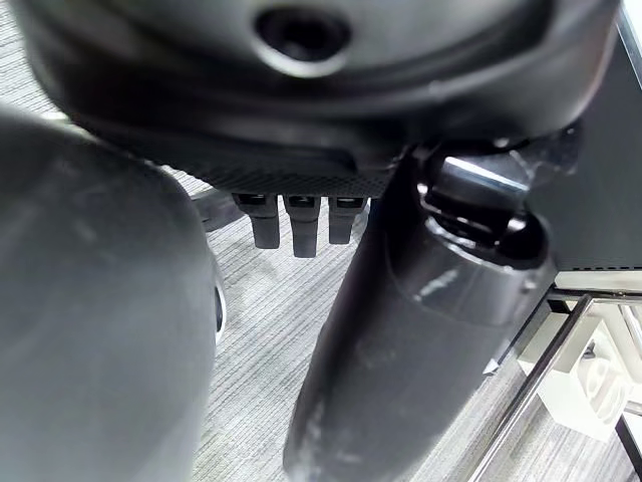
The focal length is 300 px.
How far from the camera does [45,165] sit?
68mm

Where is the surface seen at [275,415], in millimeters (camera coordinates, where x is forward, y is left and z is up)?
(616, 122, -329)

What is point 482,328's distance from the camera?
63 millimetres

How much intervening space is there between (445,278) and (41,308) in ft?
0.285

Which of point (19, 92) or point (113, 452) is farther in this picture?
point (19, 92)

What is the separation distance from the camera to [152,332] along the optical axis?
0.290 feet

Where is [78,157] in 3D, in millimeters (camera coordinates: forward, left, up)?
(73, 62, 23)

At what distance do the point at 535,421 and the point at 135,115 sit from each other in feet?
3.760

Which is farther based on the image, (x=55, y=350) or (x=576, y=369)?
(x=576, y=369)

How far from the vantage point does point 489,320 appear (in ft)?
0.205

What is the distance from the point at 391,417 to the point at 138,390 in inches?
2.77

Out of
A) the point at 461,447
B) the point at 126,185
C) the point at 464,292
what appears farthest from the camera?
the point at 461,447

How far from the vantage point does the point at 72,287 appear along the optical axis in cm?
7.2

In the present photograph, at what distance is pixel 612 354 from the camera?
81.7cm

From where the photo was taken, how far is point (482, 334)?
6.4 cm

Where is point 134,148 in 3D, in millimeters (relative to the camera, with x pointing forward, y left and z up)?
(65, 43, 22)

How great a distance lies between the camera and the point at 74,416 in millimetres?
72

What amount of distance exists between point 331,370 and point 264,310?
22.09 inches

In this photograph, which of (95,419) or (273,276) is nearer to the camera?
(95,419)

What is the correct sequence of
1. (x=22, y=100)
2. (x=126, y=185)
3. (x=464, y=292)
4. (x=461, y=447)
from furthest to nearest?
(x=461, y=447) → (x=22, y=100) → (x=126, y=185) → (x=464, y=292)

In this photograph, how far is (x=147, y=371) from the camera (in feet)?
0.288

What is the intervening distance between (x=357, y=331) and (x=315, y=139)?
0.145ft

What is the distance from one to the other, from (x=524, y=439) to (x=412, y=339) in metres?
1.071
